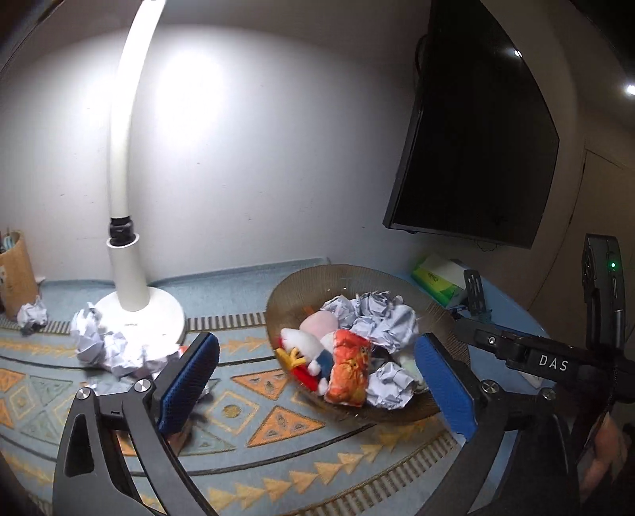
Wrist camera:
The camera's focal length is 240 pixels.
Prompt: Camera distance of the surface at (x=166, y=222)?
[A] 311 millimeters
[B] 150 millimeters
Response: A

Prompt: Is the surface at (x=424, y=181) or the surface at (x=524, y=272) the nearer one?
[A] the surface at (x=424, y=181)
[B] the surface at (x=524, y=272)
Response: A

Prompt: If I'm looking through this camera, how far away is the surface at (x=297, y=307)?
[A] 338 millimeters
[B] 589 millimeters
[C] 194 millimeters
Response: A

Prompt: Is the gap between the camera and the surface at (x=146, y=301) smaller than 100 millimeters?
[A] Yes
[B] No
Response: B

Prompt: I'm wondering how far the surface at (x=424, y=181) is from the surface at (x=524, y=272).
[A] 2374 millimeters
[B] 1224 millimeters
Response: B

Prompt: What's the length of the vector from the surface at (x=297, y=307) to the surface at (x=166, y=222)?
[A] 233 millimeters
[B] 511 millimeters
[C] 345 millimeters
Response: A

Prompt: Between the surface at (x=238, y=322) and the surface at (x=278, y=185), what's the distance?
[A] 354 millimeters
[B] 130 millimeters
[C] 215 millimeters
Response: C

Prompt: Does the surface at (x=278, y=185) lie beyond 270 millimeters of the camera?
[A] Yes
[B] No
Response: A

